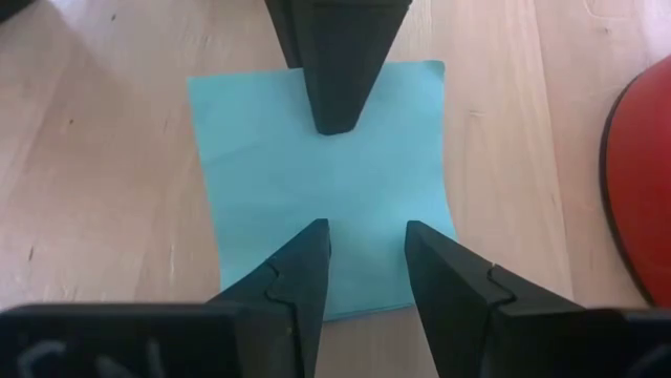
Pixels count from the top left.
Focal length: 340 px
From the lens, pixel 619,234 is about 12 cm away.
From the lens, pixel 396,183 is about 11 cm away.
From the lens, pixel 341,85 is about 10 cm away.
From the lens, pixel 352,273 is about 11 cm away.
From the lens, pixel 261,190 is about 11 cm away.
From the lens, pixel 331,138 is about 12 cm away.
